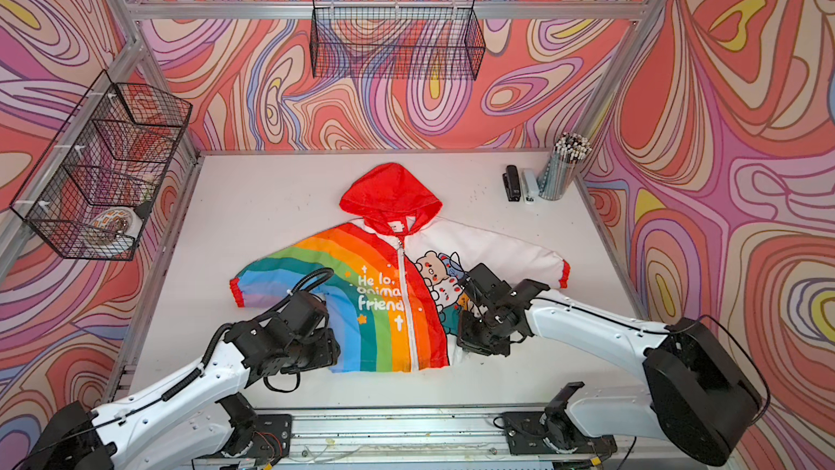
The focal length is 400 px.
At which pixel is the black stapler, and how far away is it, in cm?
(511, 178), 111.4 cm
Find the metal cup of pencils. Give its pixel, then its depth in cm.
(554, 175), 104.7 cm
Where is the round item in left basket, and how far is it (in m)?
(116, 227), 0.720 m
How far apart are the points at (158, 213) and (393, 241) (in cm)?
64.0
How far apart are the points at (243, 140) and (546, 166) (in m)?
0.886
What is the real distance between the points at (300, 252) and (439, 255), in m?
0.344
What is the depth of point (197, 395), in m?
0.497
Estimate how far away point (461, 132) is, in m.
1.212
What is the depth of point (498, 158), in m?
1.236
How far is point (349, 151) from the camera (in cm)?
125.7
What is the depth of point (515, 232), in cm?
104.3
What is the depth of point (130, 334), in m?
0.926
